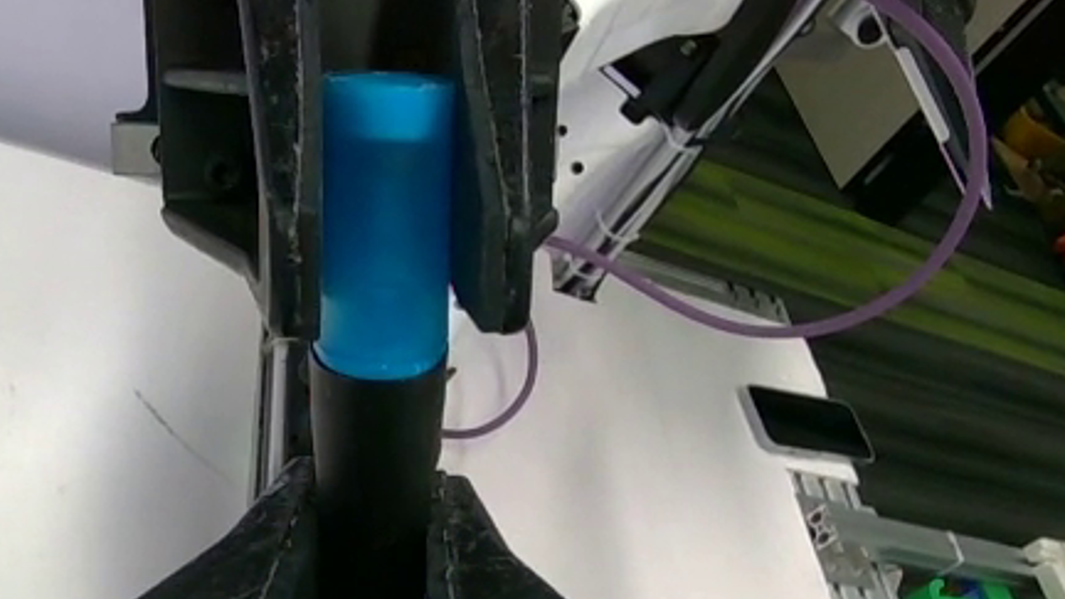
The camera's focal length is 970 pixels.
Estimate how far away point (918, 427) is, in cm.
274.6
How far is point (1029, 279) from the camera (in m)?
3.768
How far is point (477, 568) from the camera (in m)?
0.100
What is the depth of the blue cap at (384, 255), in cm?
10.6
